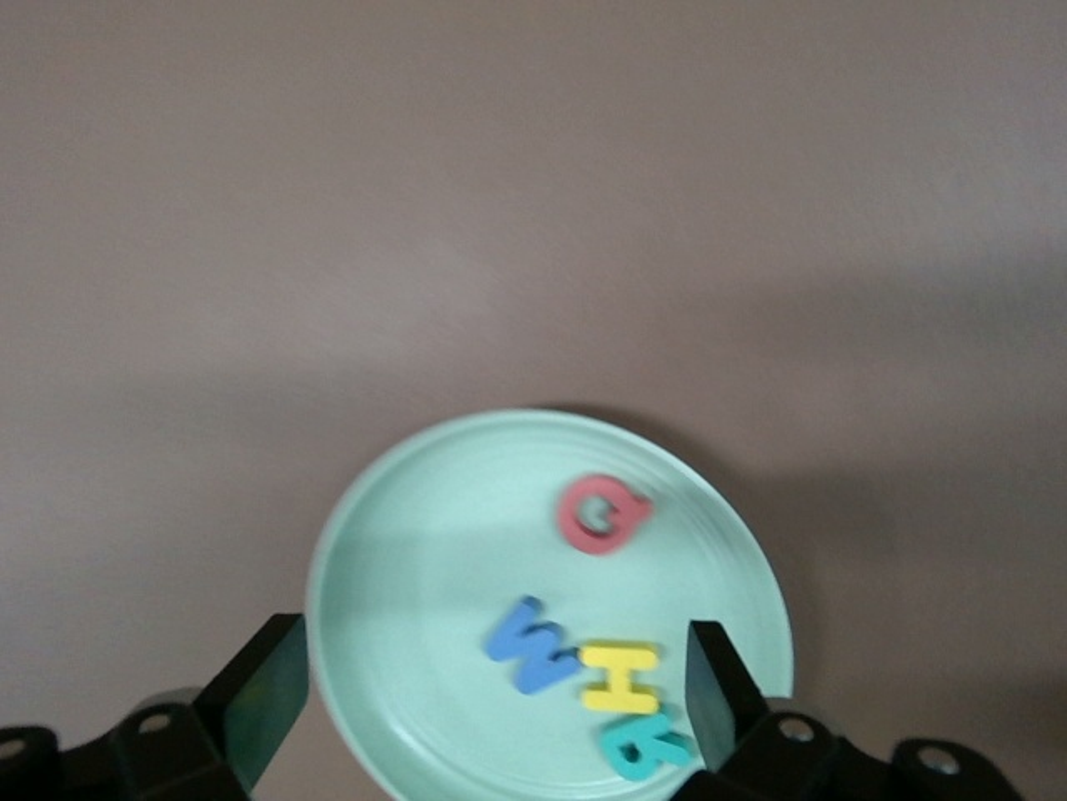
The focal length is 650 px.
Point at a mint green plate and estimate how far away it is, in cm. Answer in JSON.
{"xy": [442, 534], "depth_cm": 28.7}
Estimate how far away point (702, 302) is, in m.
0.26
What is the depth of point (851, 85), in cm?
23.3
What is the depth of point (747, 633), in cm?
25.8
